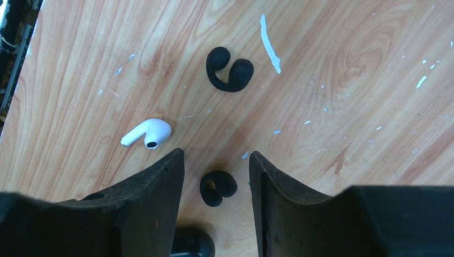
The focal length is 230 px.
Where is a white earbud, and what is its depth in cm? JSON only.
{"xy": [146, 132], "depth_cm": 14.0}
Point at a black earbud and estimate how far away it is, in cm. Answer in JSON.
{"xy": [217, 188], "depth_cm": 15.5}
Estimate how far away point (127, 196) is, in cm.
7.8
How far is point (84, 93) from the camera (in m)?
0.130
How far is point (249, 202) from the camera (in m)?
0.174
